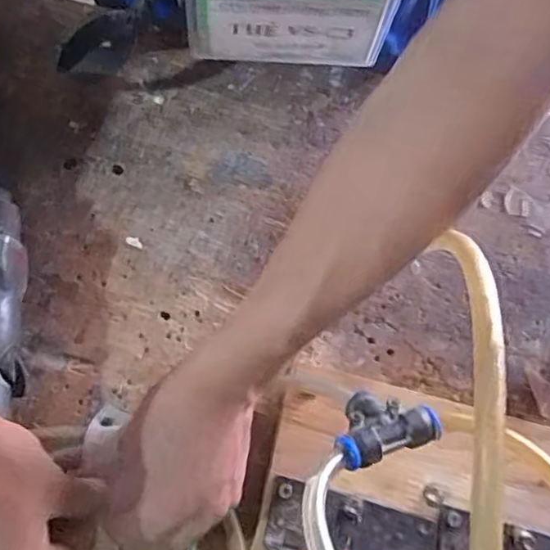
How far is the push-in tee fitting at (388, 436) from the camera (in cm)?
31.9
